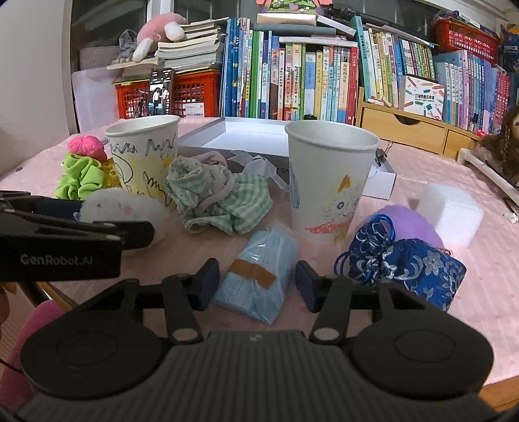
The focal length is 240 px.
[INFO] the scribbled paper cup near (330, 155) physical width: 6 centimetres
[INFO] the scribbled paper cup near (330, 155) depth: 15 centimetres
